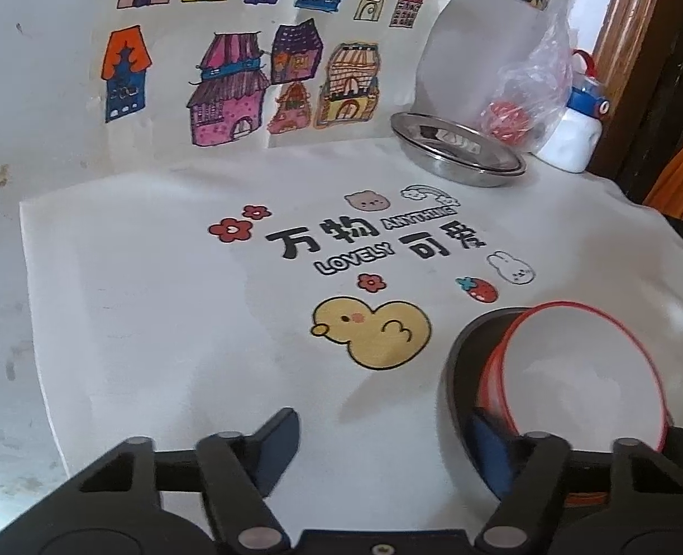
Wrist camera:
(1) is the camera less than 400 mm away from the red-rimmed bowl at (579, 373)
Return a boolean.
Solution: True
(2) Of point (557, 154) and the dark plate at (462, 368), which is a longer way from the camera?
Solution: point (557, 154)
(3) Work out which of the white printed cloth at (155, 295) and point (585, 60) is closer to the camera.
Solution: white printed cloth at (155, 295)
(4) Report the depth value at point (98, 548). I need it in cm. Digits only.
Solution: 4.8
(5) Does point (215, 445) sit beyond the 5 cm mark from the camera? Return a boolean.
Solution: True
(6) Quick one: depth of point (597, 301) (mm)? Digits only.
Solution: 306
